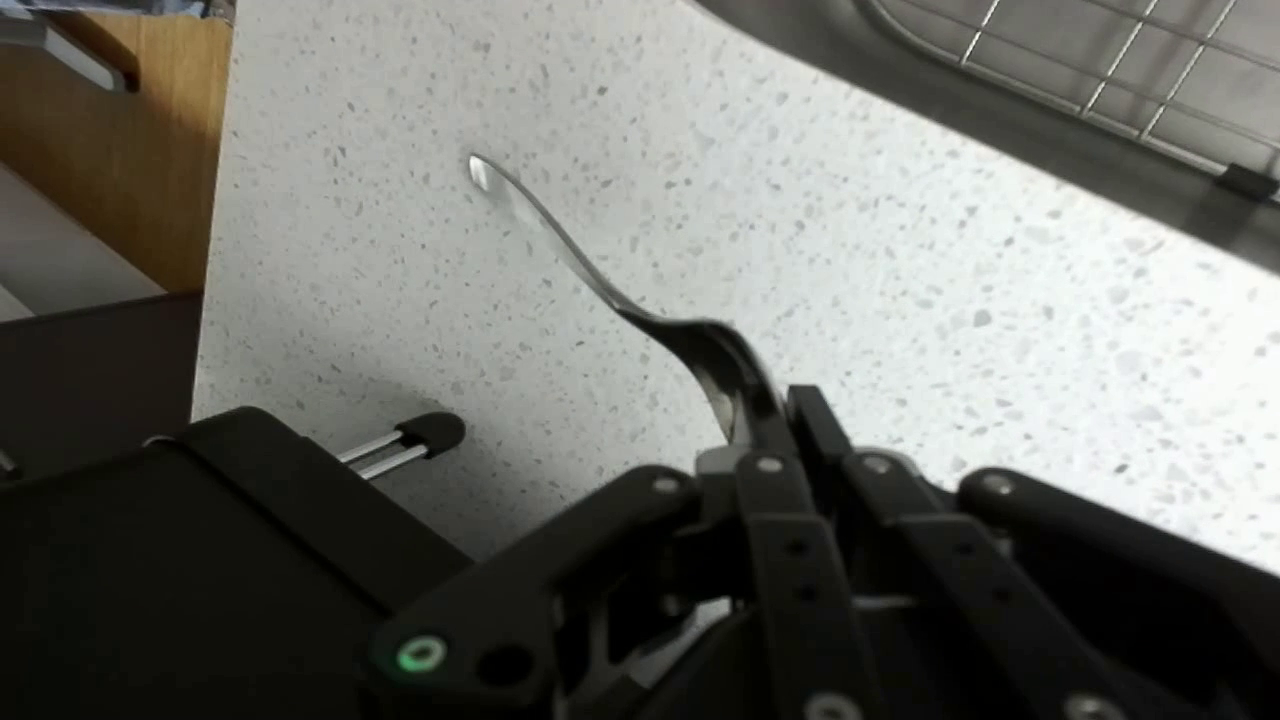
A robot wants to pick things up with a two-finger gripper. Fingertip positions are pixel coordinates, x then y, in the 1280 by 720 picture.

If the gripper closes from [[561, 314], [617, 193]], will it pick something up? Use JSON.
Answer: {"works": true}

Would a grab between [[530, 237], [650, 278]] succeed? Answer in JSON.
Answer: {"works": false, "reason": "finger_hits_object"}

